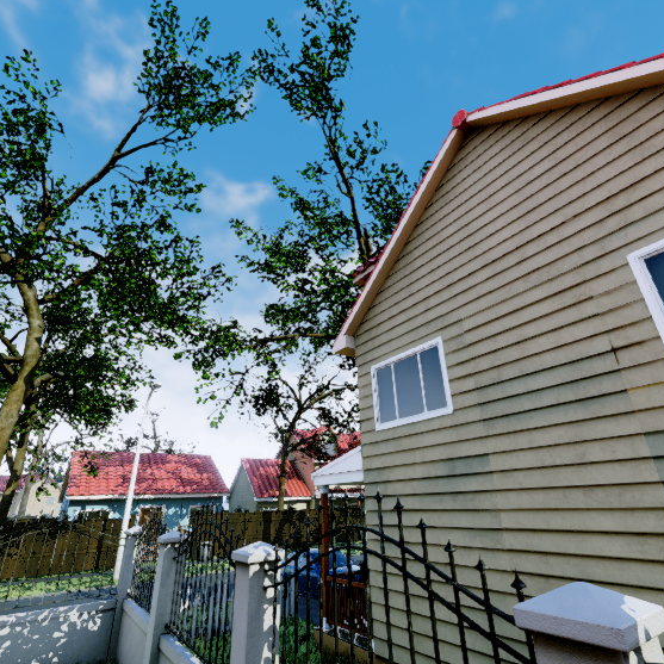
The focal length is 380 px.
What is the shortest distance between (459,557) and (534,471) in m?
1.84

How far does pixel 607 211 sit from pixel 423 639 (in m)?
6.88

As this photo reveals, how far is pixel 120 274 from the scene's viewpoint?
49.2ft

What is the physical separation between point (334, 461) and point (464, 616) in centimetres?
696

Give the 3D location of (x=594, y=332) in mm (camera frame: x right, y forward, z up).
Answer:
(3389, 4910, 5)

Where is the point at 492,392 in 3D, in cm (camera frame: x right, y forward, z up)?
(250, 593, -94)

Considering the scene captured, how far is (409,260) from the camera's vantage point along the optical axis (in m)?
8.15

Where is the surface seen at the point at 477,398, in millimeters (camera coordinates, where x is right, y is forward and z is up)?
(2334, 6133, -1063)

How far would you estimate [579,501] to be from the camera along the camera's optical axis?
469 cm

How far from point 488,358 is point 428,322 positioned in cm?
152

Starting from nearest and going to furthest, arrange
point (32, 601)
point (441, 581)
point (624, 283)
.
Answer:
point (624, 283) → point (441, 581) → point (32, 601)

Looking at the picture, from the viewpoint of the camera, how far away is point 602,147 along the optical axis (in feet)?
17.3

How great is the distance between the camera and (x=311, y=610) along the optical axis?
11.6 meters

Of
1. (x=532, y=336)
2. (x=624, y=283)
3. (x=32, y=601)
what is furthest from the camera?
(x=32, y=601)

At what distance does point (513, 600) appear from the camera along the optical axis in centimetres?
511

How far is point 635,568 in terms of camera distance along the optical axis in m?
4.14

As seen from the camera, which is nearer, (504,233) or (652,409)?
(652,409)

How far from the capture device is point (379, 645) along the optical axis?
6770 millimetres

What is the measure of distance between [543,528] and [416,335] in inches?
146

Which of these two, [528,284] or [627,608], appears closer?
[627,608]

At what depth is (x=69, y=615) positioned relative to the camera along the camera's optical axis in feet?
26.1

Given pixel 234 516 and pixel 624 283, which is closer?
pixel 624 283

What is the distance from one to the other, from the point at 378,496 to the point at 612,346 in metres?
3.80
